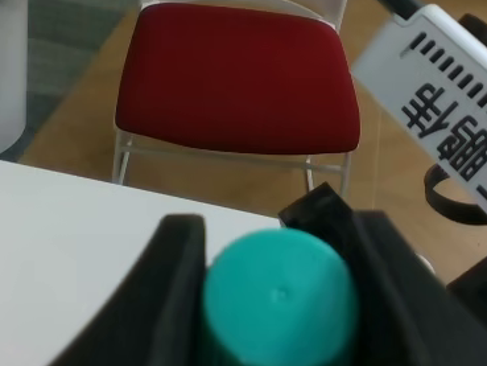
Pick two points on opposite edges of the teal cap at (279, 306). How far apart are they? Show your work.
Real size ~ 2.0 cm
Edge pixels: (202, 306), (358, 306)
Apparent size = 358 - 202 = 156 px
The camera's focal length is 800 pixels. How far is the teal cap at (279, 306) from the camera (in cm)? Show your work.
Distance = focal length * real size / apparent size = 800 * 2.0 / 156 = 10.3 cm
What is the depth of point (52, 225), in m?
0.599
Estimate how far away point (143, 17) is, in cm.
140.2
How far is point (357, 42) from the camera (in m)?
2.265
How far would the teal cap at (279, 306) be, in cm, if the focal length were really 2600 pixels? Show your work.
Distance = focal length * real size / apparent size = 2600 * 2.0 / 156 = 33.3 cm
